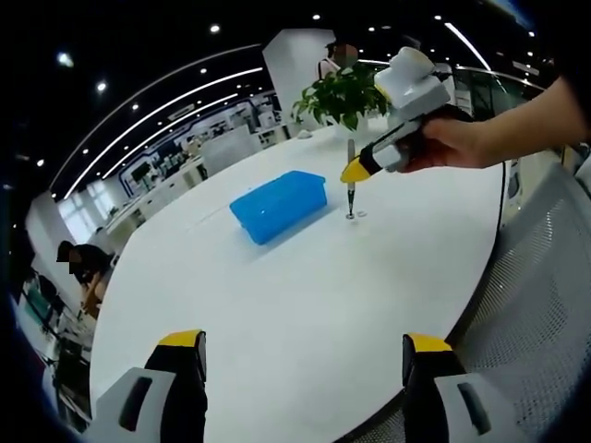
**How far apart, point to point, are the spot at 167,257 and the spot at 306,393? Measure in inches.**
18

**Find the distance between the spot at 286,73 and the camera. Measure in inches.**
94

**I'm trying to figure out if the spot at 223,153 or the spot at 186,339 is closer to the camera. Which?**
spot at 186,339

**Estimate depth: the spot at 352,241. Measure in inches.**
11

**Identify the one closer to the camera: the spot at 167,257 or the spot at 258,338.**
spot at 258,338

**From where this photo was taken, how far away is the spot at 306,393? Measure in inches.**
6

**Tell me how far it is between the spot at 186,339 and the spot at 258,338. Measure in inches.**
5

